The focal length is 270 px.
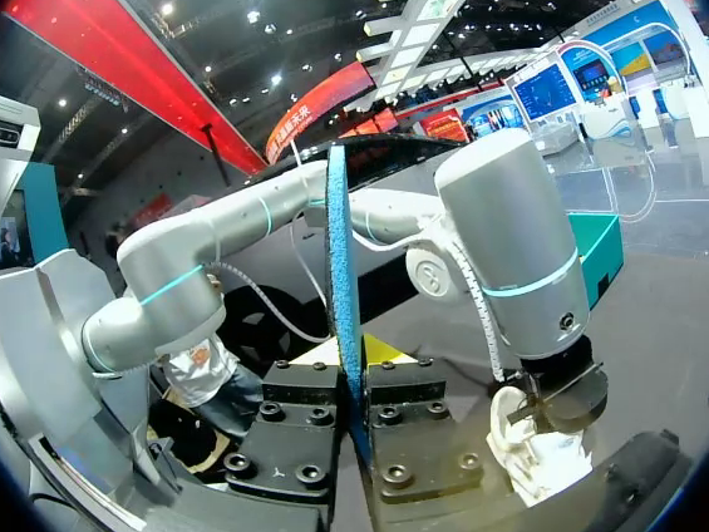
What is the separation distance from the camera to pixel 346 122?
6.239 m

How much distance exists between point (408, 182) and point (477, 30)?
718.6cm

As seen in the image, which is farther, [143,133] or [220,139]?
[220,139]

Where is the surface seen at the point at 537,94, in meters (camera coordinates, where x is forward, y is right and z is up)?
(4.828, 5.050, 4.489)

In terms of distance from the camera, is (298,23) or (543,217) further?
(298,23)

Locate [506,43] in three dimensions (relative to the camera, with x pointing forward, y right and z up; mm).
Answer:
(5226, 4991, 6995)

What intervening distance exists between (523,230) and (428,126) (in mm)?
7286

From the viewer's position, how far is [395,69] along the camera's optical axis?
19.422 ft

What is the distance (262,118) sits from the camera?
19.904 feet

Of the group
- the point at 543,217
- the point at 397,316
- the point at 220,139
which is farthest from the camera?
the point at 220,139

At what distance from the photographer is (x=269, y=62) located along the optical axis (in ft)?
14.859

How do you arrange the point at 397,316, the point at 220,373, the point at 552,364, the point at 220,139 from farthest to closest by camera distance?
the point at 220,139, the point at 220,373, the point at 397,316, the point at 552,364

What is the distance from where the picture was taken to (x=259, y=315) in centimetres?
267.6

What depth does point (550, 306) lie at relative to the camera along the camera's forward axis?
0.534 ft

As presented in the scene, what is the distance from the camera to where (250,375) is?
1181 millimetres

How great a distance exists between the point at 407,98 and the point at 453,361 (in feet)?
25.582

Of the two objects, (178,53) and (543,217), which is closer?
(543,217)

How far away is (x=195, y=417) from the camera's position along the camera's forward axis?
1457 mm

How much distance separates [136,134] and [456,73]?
9081 millimetres

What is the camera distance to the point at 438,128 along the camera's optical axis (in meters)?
6.168

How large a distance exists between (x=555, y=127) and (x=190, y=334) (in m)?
7.473

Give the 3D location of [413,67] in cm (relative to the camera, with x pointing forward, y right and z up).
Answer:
(593.4, 171.9, 563.0)

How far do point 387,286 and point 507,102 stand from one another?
689.9 centimetres
